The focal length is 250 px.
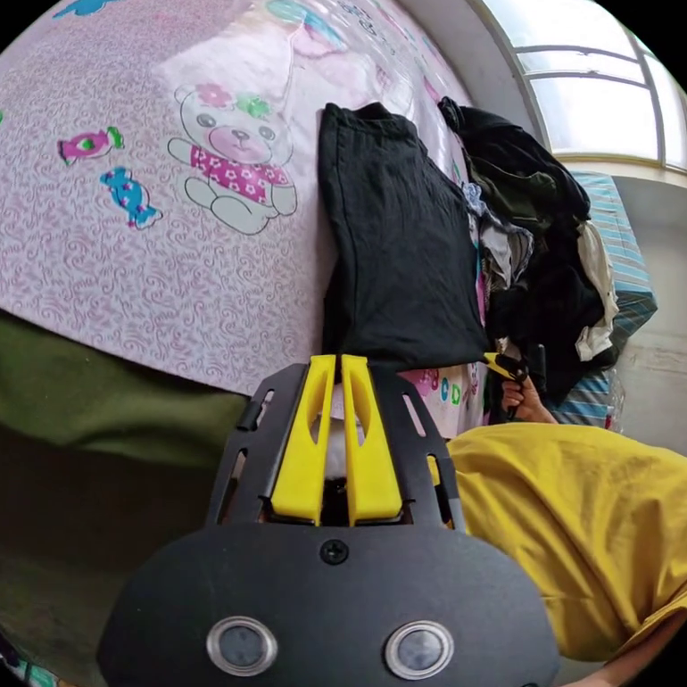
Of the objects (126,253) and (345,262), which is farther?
(345,262)

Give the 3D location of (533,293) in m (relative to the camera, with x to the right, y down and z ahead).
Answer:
(0.796, -0.223, 0.882)

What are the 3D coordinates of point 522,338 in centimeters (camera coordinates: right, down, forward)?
(78.4, -3.4, 95.1)

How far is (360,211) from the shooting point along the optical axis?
279mm

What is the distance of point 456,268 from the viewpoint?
54.2cm

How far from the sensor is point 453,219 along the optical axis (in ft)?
1.793

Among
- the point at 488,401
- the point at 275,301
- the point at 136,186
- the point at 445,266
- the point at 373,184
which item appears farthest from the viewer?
the point at 488,401

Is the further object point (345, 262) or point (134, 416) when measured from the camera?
point (345, 262)

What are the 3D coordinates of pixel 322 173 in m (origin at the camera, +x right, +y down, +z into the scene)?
(-0.021, -0.194, 0.252)

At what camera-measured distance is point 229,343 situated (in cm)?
18.4

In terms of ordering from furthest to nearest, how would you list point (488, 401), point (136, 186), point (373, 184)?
point (488, 401)
point (373, 184)
point (136, 186)

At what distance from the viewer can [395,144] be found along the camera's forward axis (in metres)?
0.335

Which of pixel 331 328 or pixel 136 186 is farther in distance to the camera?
pixel 331 328

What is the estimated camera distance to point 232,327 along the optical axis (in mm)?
186

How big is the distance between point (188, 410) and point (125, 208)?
0.155 m

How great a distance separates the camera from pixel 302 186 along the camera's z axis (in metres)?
0.236

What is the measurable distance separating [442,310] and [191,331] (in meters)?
0.432

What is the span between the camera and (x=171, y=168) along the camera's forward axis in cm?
13.9

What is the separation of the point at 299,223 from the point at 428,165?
421 mm

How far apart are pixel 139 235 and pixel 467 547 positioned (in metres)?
0.227

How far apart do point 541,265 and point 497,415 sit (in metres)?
0.731

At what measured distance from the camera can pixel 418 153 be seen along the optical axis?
0.396m

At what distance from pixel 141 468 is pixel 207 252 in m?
0.173
